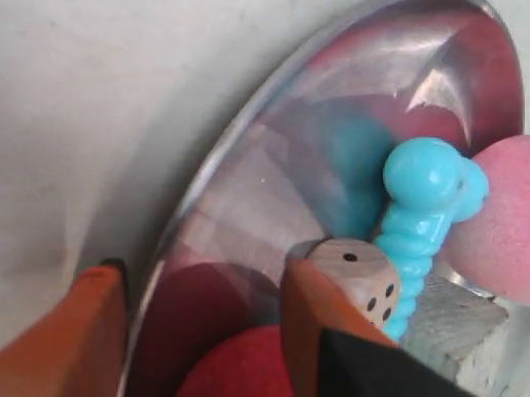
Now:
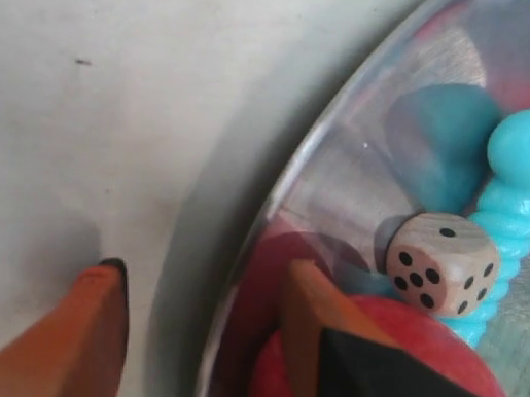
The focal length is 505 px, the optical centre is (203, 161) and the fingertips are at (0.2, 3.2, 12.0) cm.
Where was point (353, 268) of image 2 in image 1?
[266, 296]
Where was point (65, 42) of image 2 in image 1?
out of view
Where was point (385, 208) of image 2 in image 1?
[293, 235]
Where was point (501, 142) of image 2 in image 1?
[395, 167]
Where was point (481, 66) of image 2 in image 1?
[370, 98]
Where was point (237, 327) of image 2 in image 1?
[151, 368]
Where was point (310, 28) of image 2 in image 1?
[195, 76]
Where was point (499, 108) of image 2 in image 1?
[393, 136]
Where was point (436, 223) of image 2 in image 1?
[340, 249]
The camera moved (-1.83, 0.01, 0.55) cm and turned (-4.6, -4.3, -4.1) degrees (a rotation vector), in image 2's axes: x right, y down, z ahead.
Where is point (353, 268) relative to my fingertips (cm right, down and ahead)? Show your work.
Match in image 1: (266, 296)
Lens distortion: small
With the camera's turn undone = (266, 296) rotated by (4.6, 4.3, 4.1) degrees = (295, 260)
Disparity in x = 295 - 353 = -58 px
Pixels from centre = 295 - 203 = 92 px
Depth = (focal length * move right - pixels from centre * move ahead) / disparity = (505 * (-1.83) - 92 * 0.55) / (-58) = (-924.15 - 50.6) / (-58) = -974.75 / (-58) = 16.8 cm
Right of the camera = (x - centre x) * depth / focal length = (353 - 203) * 16.8 / 505 = 5.0 cm
Down from the camera = (y - centre y) * depth / focal length = (268 - 161) * 16.8 / 505 = 3.6 cm
From the fingertips = (right, down, depth) - fingertips = (5.0, 3.6, 16.8) - (0.2, 3.2, 12.0) = (4.8, 0.4, 4.8) cm
Is that point where the fingertips would close? no
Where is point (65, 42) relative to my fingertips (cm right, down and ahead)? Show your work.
Match in image 1: out of view, so can't triangulate
Depth: about 10.6 cm
Right of the camera = (x - centre x) * depth / focal length = (65 - 203) * 10.6 / 505 = -2.9 cm
Down from the camera = (y - centre y) * depth / focal length = (42 - 161) * 10.6 / 505 = -2.5 cm
From the fingertips = (right, down, depth) - fingertips = (-2.9, -2.5, 10.6) - (0.2, 3.2, 12.0) = (-3.1, -5.7, -1.4) cm
Is that point where the fingertips would close? no
